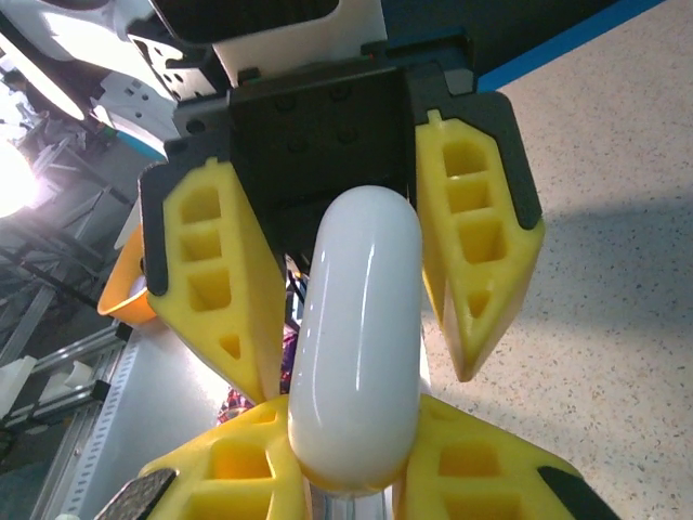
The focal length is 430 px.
Query: Could you check if the spot at (187, 463) is closer to the camera than 100mm?
Result: Yes.
Query: Quick one: depth of the spot at (236, 18)?
Result: 98mm.
Query: which one is more distant the spot at (392, 27) or the spot at (13, 296)
Result: The spot at (13, 296).
Query: quick q: the spot at (4, 345) under 1500mm from the cam?
Result: No.
Query: Work out how far the spot at (373, 52) is from the camera's viewpoint.
Result: 132mm.
